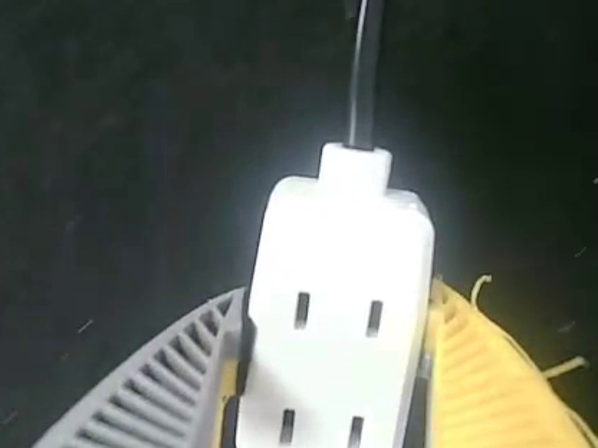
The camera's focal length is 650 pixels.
Input: Looking at this photo, what's the depth of the white outlet socket at pixel x=332, y=353 in mm? No need to be exact. Leave out the unit.
Output: 122
Input: Which one is more in the foreground, the point at x=361, y=338 or the point at x=59, y=175?
Output: point at x=361, y=338
Input: I want to know how far the point at x=393, y=230 is from the camera. (Unit: mm) No need to be exact. Leave out the unit.
Output: 118
Input: i need the depth for the point at x=16, y=336
(Unit: mm) No need to be exact. Leave out the unit.
Output: 193
Input: How distant is the point at x=375, y=170 from the white outlet socket at pixel x=332, y=353 in mm? No need to be exact. Leave out the unit.
Output: 35
